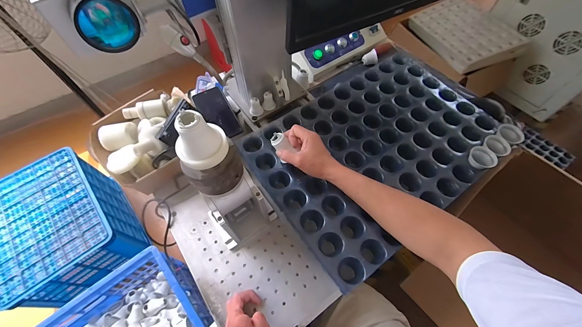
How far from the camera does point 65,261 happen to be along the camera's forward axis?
962mm

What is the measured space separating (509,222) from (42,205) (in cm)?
191.5

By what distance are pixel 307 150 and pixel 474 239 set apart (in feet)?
0.969

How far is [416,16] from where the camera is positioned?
5.509 feet

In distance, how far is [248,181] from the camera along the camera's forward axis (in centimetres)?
40.8

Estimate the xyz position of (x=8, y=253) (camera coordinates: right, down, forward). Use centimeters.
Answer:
(-111.5, 35.4, 97.8)

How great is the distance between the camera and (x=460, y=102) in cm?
62.6

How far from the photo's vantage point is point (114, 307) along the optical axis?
0.933m

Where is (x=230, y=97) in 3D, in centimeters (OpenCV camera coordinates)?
(-16.0, -17.7, 66.0)

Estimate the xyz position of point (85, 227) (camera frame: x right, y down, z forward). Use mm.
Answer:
(-859, 266, 1034)

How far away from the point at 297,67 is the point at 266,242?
0.504 metres

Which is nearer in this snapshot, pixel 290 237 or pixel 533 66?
pixel 290 237

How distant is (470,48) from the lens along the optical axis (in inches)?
56.02

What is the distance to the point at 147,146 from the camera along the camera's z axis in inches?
20.09

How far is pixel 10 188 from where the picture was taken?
1140mm

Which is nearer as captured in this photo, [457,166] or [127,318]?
[457,166]

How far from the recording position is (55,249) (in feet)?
3.264

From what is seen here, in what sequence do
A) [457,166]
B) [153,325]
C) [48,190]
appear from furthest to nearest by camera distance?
[48,190]
[153,325]
[457,166]

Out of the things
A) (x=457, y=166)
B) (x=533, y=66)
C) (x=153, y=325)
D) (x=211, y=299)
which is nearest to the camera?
(x=211, y=299)

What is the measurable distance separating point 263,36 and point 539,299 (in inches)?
22.12

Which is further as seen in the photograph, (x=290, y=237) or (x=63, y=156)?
(x=63, y=156)

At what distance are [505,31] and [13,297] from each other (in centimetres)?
273.1

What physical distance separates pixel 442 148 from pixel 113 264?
138.1 centimetres
